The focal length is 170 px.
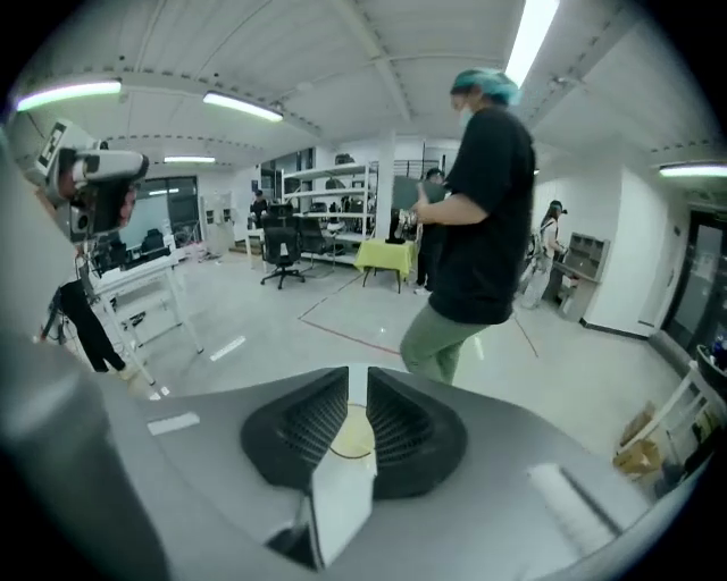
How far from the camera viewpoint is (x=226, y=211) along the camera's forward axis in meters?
4.63

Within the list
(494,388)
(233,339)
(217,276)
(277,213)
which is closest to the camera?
(494,388)

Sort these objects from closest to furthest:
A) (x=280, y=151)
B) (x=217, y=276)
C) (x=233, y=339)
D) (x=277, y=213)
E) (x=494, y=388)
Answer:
(x=494, y=388), (x=233, y=339), (x=277, y=213), (x=217, y=276), (x=280, y=151)

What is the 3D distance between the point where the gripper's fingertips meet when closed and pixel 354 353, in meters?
1.35

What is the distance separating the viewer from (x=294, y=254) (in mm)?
2409

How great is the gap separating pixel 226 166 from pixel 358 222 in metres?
5.11

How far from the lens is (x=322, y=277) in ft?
9.34

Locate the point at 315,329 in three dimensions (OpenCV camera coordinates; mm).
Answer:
(-445, 423, 1613)

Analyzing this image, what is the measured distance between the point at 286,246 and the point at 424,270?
2.01 m

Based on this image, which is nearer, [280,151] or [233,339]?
[233,339]

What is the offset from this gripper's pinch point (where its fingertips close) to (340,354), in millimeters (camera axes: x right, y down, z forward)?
(-163, 505, 1232)

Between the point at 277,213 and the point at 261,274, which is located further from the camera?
the point at 261,274

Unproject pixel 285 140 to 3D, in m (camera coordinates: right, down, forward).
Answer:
(-1.811, -3.522, 3.196)

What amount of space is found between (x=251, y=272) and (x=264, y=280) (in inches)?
30.34

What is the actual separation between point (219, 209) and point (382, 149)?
5.28 meters

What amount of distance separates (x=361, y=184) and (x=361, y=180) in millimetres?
63

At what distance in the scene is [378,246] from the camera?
7.308ft

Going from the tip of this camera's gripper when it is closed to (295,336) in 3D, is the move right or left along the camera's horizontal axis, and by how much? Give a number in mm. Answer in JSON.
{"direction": "left", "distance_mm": 598}

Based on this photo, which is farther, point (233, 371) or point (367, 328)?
point (367, 328)

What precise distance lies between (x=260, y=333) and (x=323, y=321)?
0.63 meters

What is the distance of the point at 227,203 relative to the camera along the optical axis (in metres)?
4.60

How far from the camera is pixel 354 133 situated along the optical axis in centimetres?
288.8

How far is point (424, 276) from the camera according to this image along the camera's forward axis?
8.120ft

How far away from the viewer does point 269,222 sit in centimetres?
204.7

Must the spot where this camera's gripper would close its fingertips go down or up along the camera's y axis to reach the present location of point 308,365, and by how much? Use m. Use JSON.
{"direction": "down", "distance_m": 0.554}

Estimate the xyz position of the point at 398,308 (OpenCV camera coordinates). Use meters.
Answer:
(0.446, 0.263, 2.028)

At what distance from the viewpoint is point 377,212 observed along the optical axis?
3182mm
